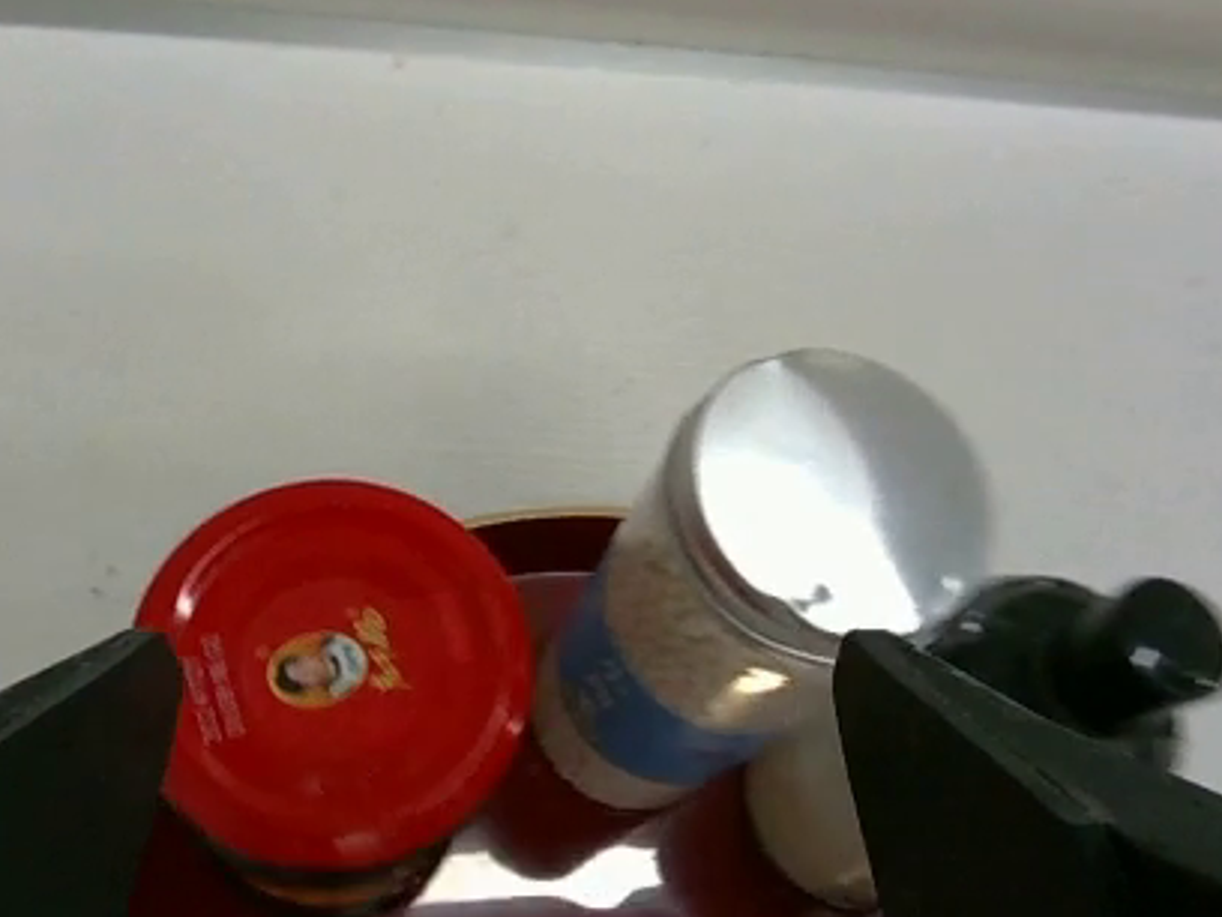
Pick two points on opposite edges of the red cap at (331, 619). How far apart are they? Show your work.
Actual size ≈ 6.4 cm
Edges: (310, 485), (372, 863)
Size in pixels = √((372 − 310)² + (863 − 485)²) = 383 px
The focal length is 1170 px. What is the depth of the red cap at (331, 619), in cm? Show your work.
Depth = focal length × actual size / size in pixels = 1170 × 6.4 / 383 = 19.6 cm
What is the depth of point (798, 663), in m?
0.211
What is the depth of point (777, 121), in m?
0.451
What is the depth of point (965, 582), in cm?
20.3
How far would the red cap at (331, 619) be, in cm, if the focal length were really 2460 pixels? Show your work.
Depth = focal length × actual size / size in pixels = 2460 × 6.4 / 383 = 41.1 cm
